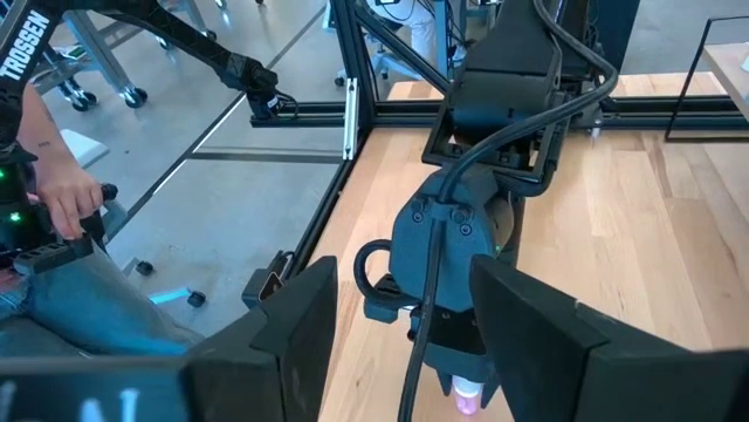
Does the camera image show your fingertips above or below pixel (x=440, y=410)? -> above
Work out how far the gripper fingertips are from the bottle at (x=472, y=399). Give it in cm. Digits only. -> 29.6
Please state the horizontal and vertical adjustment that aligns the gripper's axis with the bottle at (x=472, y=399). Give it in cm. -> right 8.1; down 23.1
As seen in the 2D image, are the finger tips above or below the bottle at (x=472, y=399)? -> above
